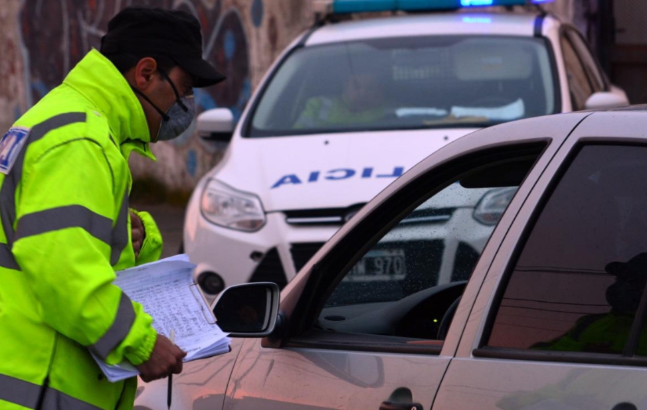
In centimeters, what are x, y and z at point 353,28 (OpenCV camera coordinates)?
(18, -107, 1391)

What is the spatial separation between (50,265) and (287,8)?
59.4ft

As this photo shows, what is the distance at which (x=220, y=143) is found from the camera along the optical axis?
23547 mm

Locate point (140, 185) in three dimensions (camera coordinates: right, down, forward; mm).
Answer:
(-2047, -219, 25641)

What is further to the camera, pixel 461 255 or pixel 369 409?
pixel 461 255

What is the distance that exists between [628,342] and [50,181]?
1.48 metres

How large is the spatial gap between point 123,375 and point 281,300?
77cm

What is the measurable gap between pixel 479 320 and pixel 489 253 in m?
0.14

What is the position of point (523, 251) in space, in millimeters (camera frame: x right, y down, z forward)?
(394, 92, 4512)

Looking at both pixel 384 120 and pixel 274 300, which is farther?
pixel 384 120

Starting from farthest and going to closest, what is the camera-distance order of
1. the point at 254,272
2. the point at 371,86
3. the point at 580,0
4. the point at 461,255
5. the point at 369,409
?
the point at 580,0
the point at 371,86
the point at 254,272
the point at 461,255
the point at 369,409

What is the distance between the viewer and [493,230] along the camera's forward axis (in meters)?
4.66

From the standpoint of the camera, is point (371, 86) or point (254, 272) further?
point (371, 86)

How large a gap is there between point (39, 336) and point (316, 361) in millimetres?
638

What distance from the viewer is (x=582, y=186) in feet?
14.5

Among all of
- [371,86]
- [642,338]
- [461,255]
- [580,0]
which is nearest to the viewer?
[642,338]

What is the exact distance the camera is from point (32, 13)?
27984 mm

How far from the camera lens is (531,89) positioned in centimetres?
1222

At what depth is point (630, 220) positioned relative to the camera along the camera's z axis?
4242mm

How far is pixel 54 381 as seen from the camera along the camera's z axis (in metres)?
5.07

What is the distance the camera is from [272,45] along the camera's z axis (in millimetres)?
23031

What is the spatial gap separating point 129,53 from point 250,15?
17.6m

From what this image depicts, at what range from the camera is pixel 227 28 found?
77.2 feet
